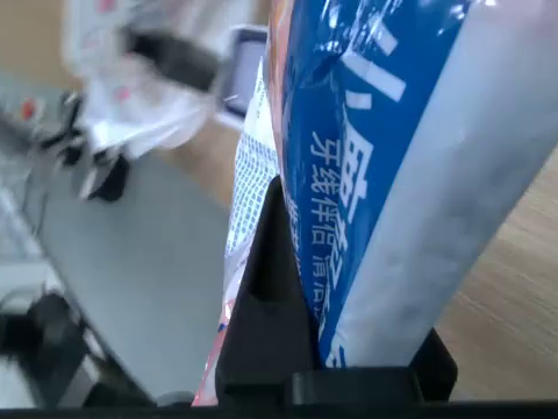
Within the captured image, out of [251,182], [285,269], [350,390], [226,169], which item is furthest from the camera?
[226,169]

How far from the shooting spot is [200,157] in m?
0.510

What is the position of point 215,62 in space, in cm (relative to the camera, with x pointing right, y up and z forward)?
(-7.9, 18.5, 47.4)

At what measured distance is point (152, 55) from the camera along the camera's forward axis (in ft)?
1.390

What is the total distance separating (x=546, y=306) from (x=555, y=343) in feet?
0.077

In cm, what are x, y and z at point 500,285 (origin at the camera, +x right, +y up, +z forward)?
(15.5, -5.3, 26.8)

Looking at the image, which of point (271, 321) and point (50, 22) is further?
point (50, 22)

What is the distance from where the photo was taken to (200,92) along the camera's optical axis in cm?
48.8

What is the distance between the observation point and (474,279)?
0.278 meters

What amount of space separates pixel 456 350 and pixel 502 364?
0.030m

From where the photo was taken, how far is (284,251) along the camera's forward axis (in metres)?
0.086

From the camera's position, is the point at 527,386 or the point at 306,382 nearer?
the point at 306,382

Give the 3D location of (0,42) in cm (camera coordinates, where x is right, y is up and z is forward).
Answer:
(-54.8, 32.9, 73.1)

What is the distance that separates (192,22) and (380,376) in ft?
1.880

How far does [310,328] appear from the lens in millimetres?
72

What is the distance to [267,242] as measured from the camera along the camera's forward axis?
0.291 feet

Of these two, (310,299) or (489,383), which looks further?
(489,383)

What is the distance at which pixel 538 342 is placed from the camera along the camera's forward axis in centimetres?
25.2

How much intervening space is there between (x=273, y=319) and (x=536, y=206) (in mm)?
256

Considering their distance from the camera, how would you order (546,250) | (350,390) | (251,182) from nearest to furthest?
(350,390)
(251,182)
(546,250)

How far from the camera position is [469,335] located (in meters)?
0.278

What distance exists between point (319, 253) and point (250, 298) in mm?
17

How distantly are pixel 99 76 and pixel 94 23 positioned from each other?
2.63 inches
